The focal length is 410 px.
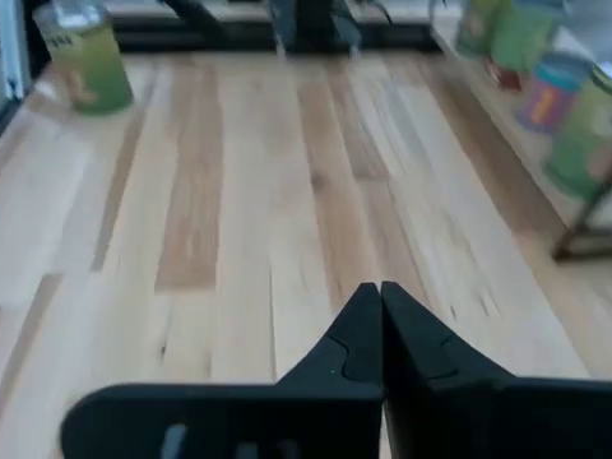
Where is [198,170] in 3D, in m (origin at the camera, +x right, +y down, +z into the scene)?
(-0.109, -0.060, 0.430)

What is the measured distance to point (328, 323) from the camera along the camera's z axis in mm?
311

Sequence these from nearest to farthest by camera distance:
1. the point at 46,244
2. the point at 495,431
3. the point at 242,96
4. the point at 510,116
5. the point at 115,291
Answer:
1. the point at 495,431
2. the point at 115,291
3. the point at 46,244
4. the point at 510,116
5. the point at 242,96

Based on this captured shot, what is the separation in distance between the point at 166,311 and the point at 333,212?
16.8 centimetres

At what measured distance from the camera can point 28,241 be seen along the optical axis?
364 millimetres

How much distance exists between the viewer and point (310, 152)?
452 millimetres

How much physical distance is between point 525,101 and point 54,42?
1.564 ft

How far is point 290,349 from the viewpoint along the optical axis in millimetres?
297

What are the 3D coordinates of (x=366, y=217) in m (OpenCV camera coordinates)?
(0.057, -0.011, 0.386)

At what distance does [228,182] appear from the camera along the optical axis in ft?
1.368

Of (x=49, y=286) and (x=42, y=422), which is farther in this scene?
(x=49, y=286)

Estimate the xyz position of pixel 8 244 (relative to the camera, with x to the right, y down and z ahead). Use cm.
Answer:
(-25.0, 1.2, 36.3)

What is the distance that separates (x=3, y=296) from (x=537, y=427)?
387 mm

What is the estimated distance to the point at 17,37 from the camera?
51.4cm

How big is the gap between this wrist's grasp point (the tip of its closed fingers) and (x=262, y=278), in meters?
0.237

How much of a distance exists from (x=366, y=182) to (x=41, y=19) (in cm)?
36.1

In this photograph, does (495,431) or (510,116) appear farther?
(510,116)

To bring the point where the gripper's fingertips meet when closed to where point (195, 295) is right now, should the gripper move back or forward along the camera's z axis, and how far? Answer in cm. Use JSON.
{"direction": "forward", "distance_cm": 22.0}

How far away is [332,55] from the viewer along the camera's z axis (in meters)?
0.607

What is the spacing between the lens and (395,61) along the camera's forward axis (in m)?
0.596

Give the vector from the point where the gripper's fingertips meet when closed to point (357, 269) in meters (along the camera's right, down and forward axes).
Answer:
(0.026, 0.014, 0.236)

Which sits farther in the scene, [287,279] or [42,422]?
[287,279]

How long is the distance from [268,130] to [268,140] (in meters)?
0.018

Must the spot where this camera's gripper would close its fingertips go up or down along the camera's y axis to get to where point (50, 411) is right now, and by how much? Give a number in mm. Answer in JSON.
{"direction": "down", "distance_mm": 96}

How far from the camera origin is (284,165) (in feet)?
1.432

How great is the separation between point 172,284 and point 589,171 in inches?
13.70

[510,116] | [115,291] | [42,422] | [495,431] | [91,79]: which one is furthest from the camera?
[91,79]
